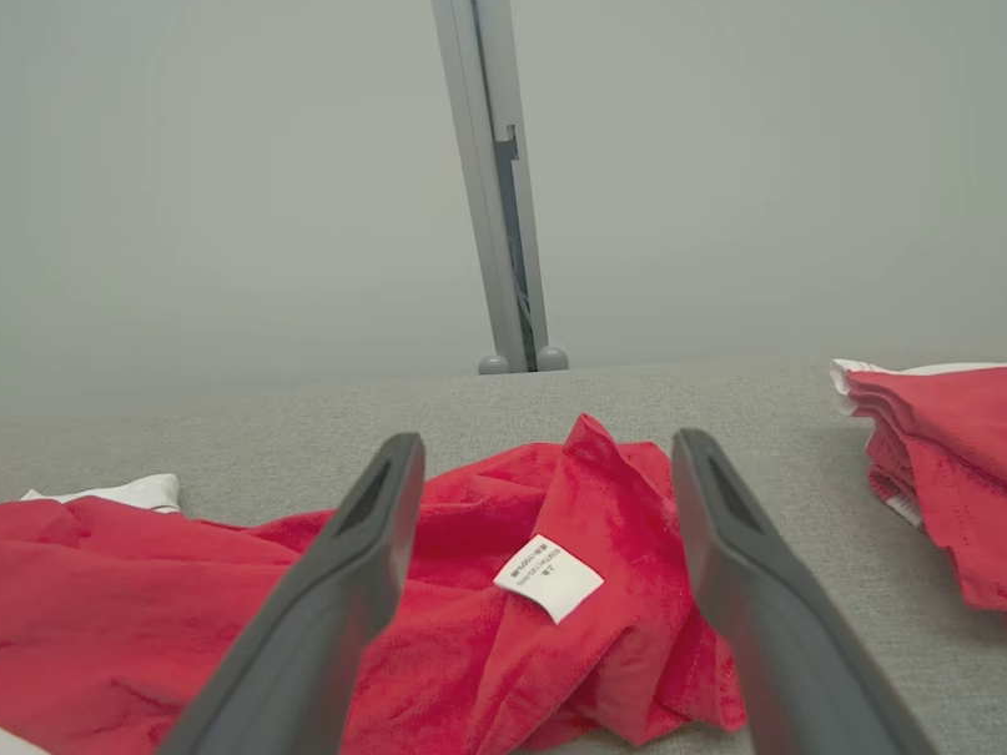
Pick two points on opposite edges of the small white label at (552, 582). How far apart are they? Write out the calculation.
Actual span ≈ 2.8 cm
Edge pixels: (514, 556), (580, 602)
Apparent span = √((580 - 514)² + (602 - 556)²) = 80 px
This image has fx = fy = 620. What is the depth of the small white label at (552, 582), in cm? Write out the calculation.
Distance from the camera = focal length × actual span / apparent span = 620 × 2.8 / 80 = 21.7 cm
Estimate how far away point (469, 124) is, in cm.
64.8
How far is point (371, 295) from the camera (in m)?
0.749
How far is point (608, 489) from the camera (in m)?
0.246
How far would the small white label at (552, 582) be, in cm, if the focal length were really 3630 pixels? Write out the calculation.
Distance from the camera = focal length × actual span / apparent span = 3630 × 2.8 / 80 = 127.0 cm
